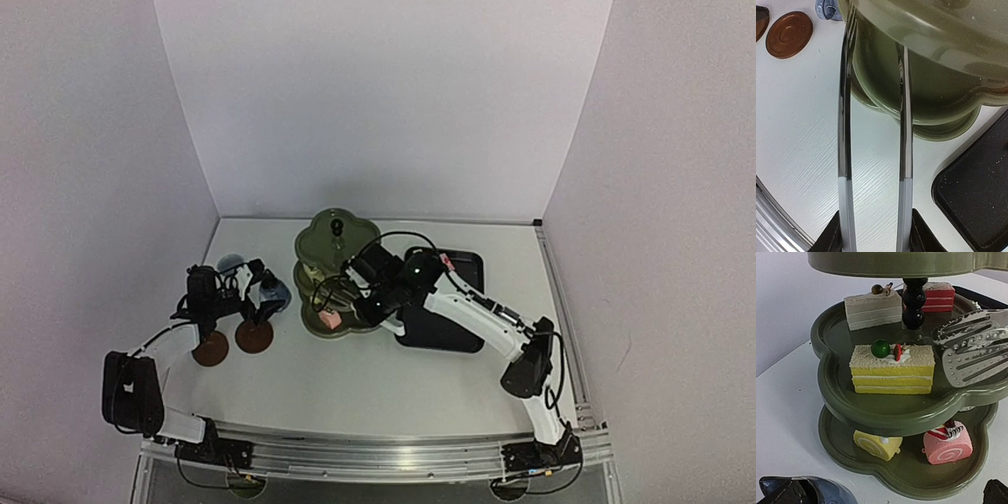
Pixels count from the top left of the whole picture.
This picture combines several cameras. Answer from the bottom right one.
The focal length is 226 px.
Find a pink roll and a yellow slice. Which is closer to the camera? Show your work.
Pink roll: at (947, 445), depth ≈ 24.5 cm
Yellow slice: at (887, 384), depth ≈ 18.2 cm
Comparison: 18.2 < 24.5
Closer: yellow slice
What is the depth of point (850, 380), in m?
0.203
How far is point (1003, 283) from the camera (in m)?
0.667
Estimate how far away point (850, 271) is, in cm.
10.0
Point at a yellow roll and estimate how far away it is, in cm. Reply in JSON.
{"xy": [877, 445], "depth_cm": 26.1}
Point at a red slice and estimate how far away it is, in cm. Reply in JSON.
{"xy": [938, 296], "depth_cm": 27.3}
